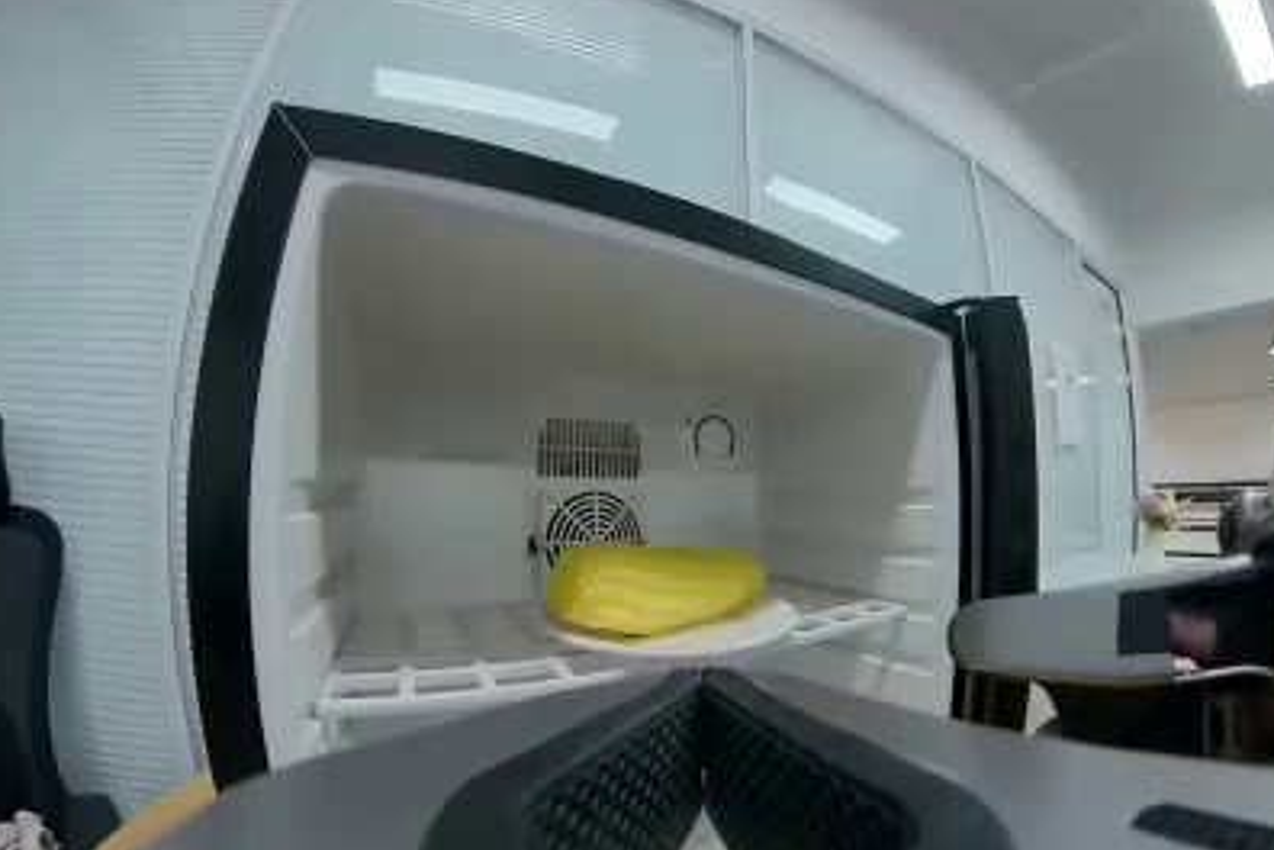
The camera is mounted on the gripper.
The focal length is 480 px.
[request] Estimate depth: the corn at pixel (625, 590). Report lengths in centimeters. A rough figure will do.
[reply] 23 centimeters
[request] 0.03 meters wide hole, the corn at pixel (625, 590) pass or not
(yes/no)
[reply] No
